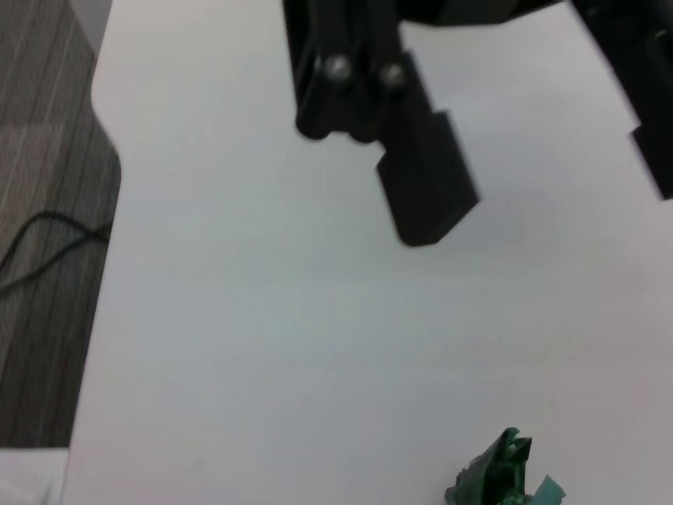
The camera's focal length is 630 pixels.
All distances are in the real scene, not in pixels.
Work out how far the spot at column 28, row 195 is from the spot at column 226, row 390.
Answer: The distance from the spot at column 28, row 195 to the spot at column 226, row 390 is 1254 millimeters.
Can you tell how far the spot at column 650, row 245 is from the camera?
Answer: The depth of the spot at column 650, row 245 is 256 millimeters.
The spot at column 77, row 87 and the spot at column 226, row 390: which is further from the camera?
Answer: Of the pair the spot at column 77, row 87 and the spot at column 226, row 390, the one farther out is the spot at column 77, row 87.
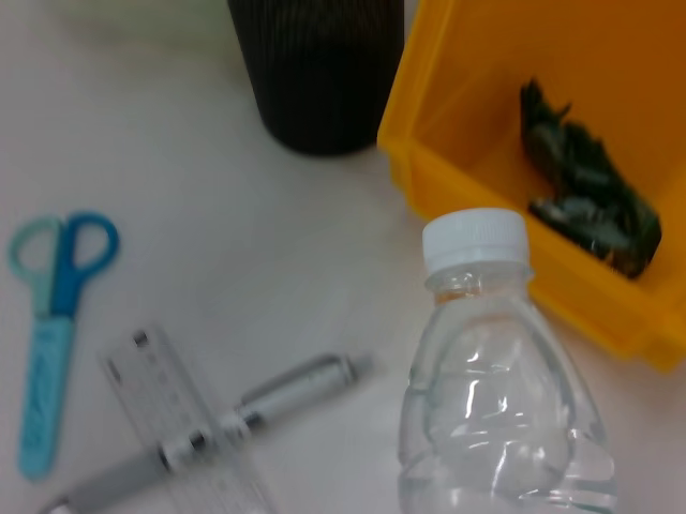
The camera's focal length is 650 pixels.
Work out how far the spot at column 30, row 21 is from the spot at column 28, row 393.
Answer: The distance from the spot at column 30, row 21 to the spot at column 28, row 393 is 240 millimeters.
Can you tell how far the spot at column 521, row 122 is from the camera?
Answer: The depth of the spot at column 521, row 122 is 288 millimeters.
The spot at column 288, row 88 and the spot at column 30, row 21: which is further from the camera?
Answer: Of the pair the spot at column 288, row 88 and the spot at column 30, row 21, the one farther out is the spot at column 30, row 21.
